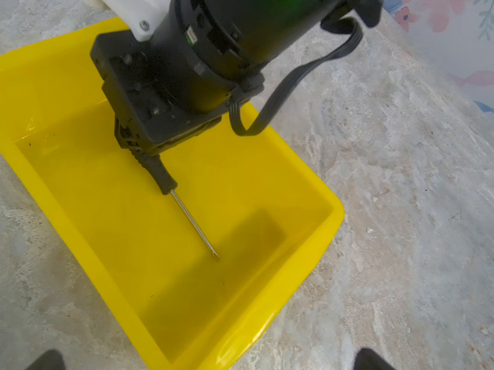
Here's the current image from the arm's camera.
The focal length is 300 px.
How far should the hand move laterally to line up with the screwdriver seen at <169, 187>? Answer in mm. 34 millimeters left.
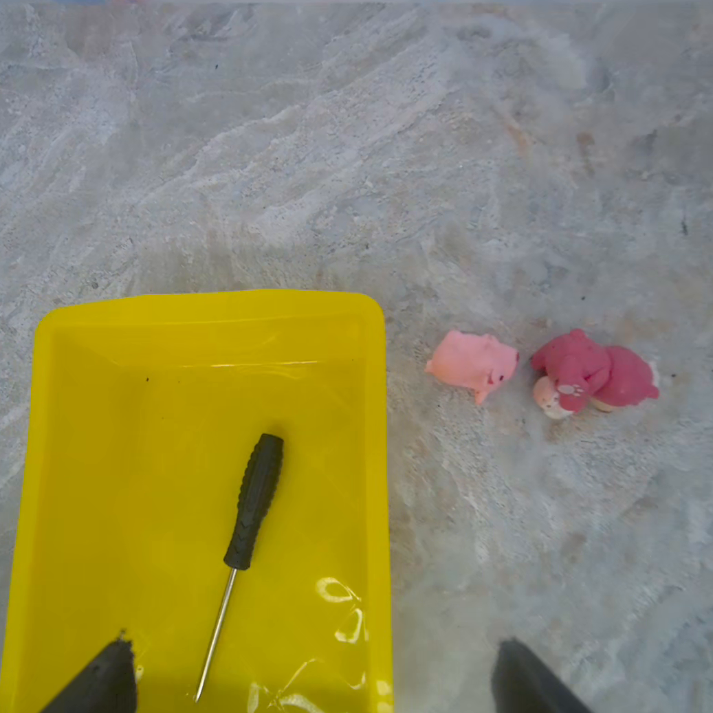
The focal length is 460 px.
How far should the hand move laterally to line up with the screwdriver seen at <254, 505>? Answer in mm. 33 millimeters left.
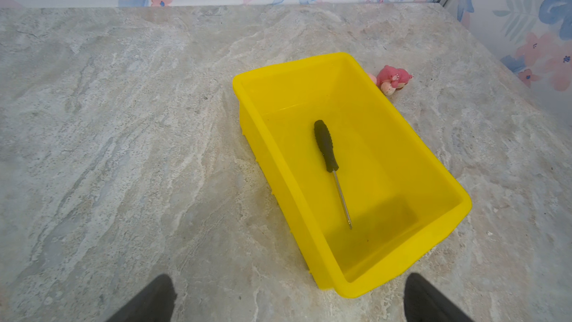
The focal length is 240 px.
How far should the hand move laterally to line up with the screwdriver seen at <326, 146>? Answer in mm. 52 millimeters right.
